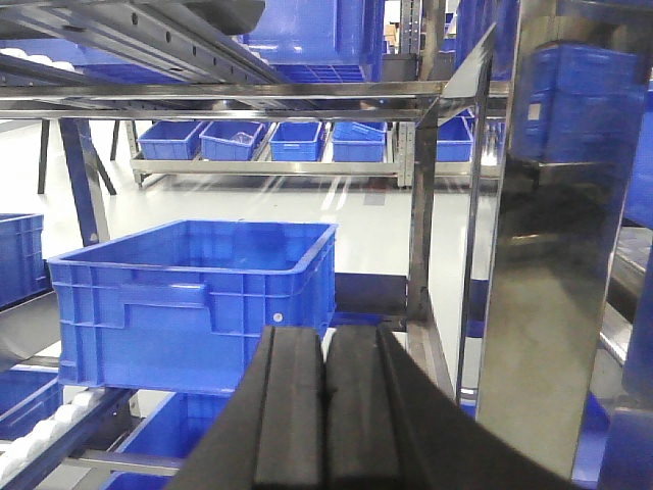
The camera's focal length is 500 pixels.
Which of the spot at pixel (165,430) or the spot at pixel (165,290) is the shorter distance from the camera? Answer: spot at pixel (165,290)
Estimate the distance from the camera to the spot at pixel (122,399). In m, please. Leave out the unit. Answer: 0.708
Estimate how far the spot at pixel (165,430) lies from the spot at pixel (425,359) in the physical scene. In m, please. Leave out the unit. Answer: 0.504
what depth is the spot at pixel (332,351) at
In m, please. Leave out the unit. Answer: 0.103
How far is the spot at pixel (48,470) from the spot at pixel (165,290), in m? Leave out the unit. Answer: 0.323
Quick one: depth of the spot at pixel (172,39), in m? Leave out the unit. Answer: 0.380
